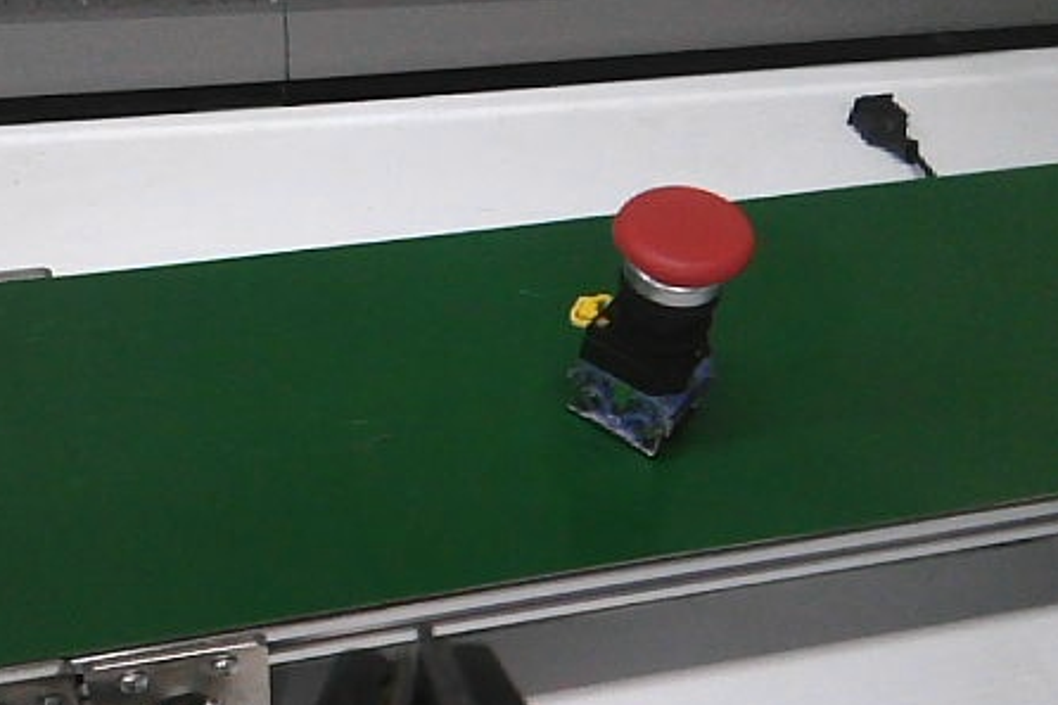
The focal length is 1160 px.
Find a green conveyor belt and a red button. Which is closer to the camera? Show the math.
Green conveyor belt: at (107, 461), depth ~ 35.1 cm
Red button: at (682, 236), depth ~ 30.5 cm
Compare the depths: 30.5 < 35.1
Closer to the camera: red button
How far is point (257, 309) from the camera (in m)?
0.394
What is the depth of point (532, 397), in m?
0.375
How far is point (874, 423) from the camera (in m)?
0.373
